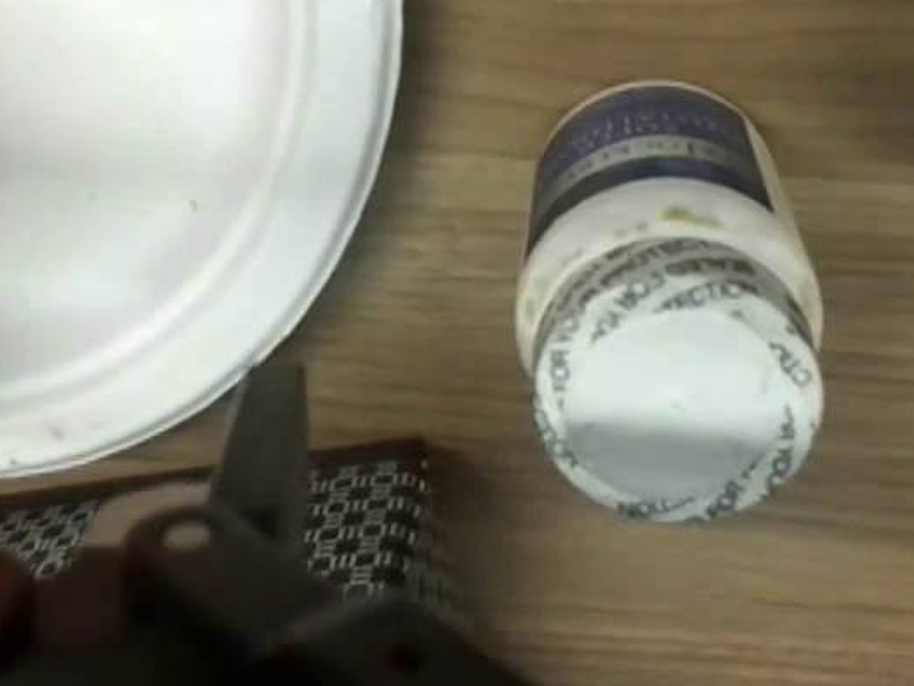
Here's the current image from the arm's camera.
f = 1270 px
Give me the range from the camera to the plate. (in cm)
25.6 centimeters.
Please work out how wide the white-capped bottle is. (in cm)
4.3 centimeters.
